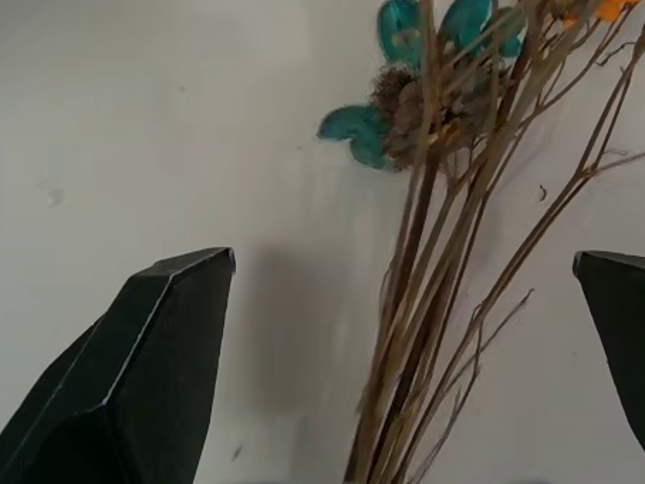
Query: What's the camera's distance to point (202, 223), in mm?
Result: 124 millimeters.
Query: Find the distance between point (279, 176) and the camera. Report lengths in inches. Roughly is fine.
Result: 5 inches.
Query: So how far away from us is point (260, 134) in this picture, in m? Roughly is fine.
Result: 0.13 meters.
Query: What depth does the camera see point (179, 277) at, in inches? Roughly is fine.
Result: 3 inches.
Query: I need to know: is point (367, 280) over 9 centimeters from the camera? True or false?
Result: True.
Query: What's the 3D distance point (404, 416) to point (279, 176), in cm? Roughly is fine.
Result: 6 centimeters.
